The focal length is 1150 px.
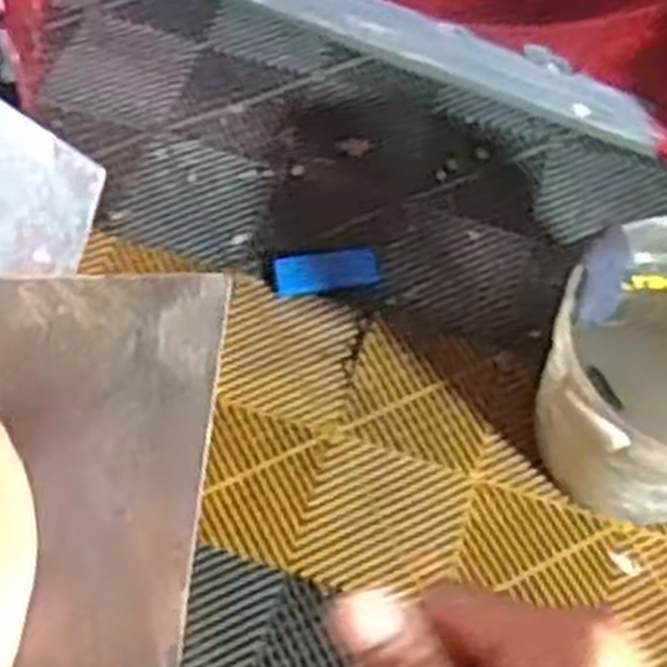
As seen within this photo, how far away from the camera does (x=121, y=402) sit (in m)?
0.344

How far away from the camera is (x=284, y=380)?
153.4 cm

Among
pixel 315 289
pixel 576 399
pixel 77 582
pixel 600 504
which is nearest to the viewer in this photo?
pixel 77 582

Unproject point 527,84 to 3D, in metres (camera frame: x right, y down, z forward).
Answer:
(0.244, -0.313, 1.423)

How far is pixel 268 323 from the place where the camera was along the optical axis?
157.4 cm

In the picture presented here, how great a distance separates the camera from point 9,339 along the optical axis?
1.160 feet

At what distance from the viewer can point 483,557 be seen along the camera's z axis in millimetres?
1456

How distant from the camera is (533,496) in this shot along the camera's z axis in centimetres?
147.7

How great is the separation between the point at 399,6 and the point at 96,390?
1.203 meters

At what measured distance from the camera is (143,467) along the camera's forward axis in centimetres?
34.6

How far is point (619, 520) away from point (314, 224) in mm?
572

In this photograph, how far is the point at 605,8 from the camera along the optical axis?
51.57 inches

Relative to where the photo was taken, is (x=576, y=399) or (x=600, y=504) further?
(x=600, y=504)

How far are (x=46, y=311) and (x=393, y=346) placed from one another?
1224mm

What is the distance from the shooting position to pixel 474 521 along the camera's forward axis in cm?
146.7

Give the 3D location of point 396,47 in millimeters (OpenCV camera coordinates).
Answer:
(83, -374, 1481)

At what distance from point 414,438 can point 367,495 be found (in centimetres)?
9.8

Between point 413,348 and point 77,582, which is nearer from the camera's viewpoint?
point 77,582

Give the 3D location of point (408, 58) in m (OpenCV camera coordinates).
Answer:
(0.099, -0.361, 1.484)

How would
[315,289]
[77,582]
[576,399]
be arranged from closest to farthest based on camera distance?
[77,582] < [576,399] < [315,289]

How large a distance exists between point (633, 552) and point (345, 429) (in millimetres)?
396

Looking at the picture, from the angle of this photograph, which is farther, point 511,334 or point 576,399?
point 511,334

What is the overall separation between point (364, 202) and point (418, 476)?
402mm
